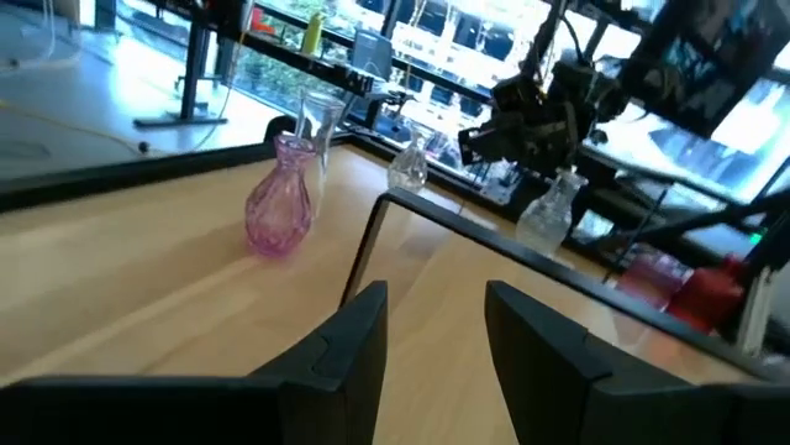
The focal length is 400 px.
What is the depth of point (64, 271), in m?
0.280
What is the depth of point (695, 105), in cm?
110.3
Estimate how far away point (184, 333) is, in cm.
27.1
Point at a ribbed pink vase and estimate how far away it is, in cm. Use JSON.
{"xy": [278, 202], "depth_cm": 36.3}
